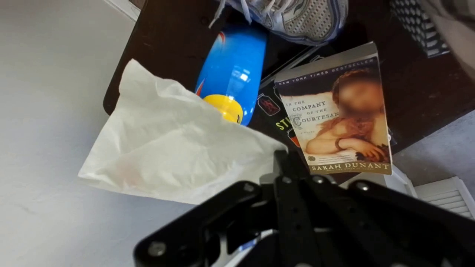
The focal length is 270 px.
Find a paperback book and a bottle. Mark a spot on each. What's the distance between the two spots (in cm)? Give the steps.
Paperback book: pixel (334, 115), depth ≈ 39.3 cm
Bottle: pixel (238, 67), depth ≈ 30.7 cm
Difference across the image ≈ 14.6 cm
Depth difference = 39.3 − 30.7 = 8.6 cm
Distance = √(difference across the image² + depth difference²) = √(14.6² + 8.6²) = 16.9 cm
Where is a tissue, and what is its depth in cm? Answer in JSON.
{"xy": [178, 144], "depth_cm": 19.7}
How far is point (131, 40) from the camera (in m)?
0.434
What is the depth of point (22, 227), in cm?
56.7
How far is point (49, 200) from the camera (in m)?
0.622
